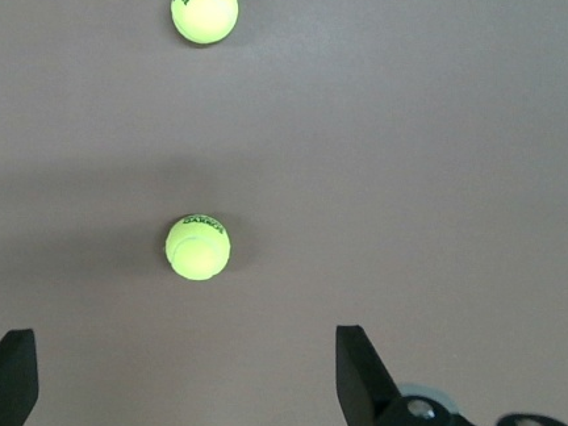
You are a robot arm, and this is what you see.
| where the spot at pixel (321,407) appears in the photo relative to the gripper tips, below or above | below |
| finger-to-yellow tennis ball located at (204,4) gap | 14.9 in |
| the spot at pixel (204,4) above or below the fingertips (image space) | above |
